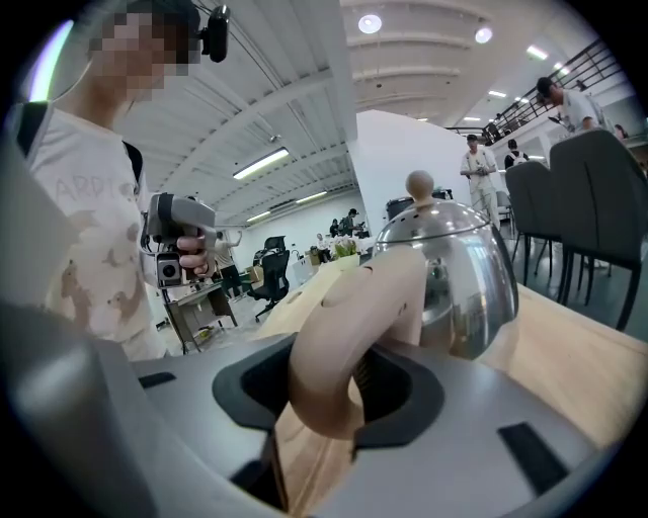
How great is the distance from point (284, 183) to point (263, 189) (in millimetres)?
650

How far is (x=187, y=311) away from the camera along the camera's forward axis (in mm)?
1858

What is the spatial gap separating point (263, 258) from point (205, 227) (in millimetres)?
1989

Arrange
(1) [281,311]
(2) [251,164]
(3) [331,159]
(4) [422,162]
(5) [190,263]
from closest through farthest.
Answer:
(5) [190,263] < (1) [281,311] < (2) [251,164] < (4) [422,162] < (3) [331,159]

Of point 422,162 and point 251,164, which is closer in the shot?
point 251,164

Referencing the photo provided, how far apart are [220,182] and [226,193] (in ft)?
2.473

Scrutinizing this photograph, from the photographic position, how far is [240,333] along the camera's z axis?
2.082 meters

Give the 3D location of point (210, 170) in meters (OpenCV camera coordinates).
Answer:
(-2.379, -1.815, 2.406)

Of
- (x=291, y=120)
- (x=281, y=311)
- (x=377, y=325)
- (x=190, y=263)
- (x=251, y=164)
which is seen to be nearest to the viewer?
(x=377, y=325)

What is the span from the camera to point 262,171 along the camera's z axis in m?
3.294

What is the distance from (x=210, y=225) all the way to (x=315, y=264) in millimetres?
5952

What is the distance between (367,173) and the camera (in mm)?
2812

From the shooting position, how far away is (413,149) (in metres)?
2.735

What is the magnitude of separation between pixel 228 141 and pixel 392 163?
315.1 cm

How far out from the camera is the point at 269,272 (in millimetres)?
2138

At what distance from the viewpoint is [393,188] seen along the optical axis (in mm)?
2883

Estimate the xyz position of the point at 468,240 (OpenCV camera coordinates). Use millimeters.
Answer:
(106, -14, 90)

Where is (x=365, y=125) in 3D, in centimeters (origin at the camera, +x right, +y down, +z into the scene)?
(83.3, -292.6, 266.8)

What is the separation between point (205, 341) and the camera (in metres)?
1.957

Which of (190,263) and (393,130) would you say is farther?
(393,130)

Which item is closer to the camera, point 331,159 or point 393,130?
point 393,130

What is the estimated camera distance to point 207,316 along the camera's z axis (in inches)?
84.84

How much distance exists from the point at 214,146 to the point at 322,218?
4306mm
